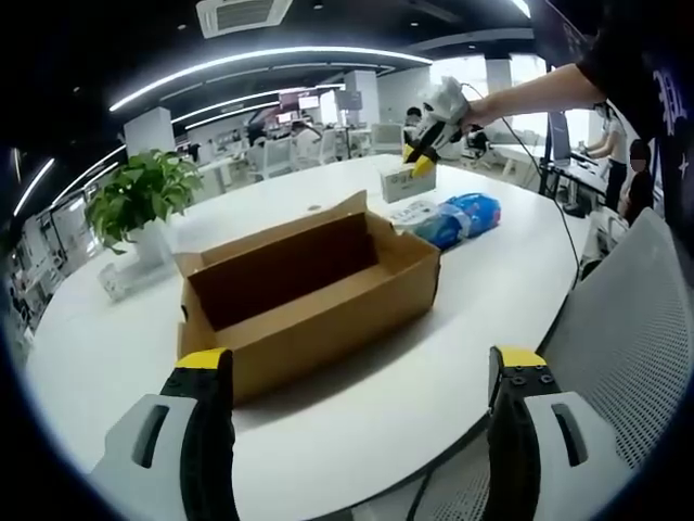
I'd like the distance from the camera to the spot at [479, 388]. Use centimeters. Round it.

It's roughly 18 cm from the lens.

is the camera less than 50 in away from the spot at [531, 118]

no

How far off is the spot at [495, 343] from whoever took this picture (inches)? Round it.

Maybe 9 in.

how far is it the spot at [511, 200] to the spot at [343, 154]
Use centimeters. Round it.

~371 cm

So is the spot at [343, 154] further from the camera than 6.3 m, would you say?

no

